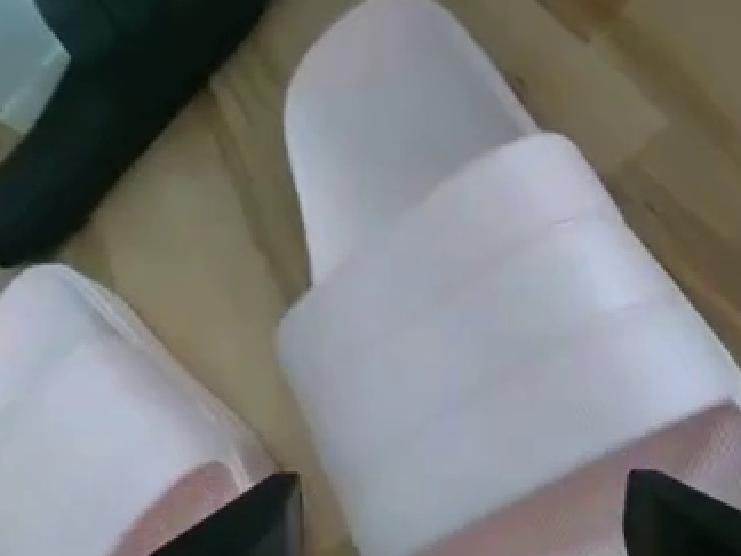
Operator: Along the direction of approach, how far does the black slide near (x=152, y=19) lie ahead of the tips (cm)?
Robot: 29.1
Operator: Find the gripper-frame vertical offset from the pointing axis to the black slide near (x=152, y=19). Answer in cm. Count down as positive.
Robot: -9.1
